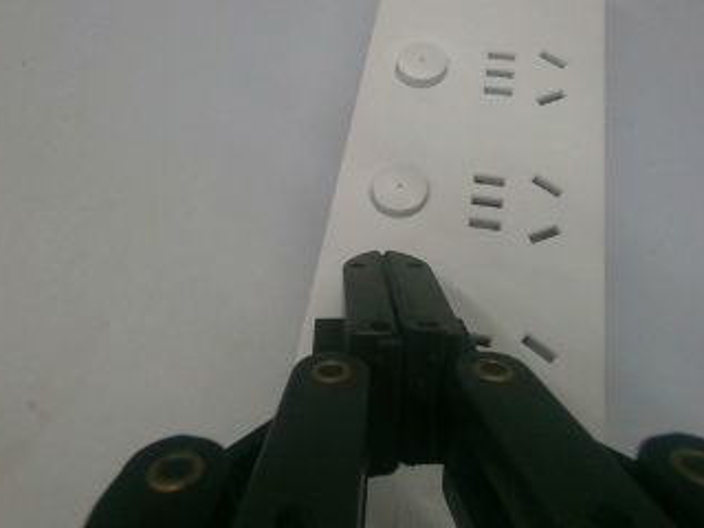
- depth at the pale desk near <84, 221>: 6.4 inches
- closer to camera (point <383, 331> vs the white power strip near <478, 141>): point <383, 331>
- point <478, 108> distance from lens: 5.5 inches
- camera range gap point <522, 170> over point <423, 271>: 1.4 inches
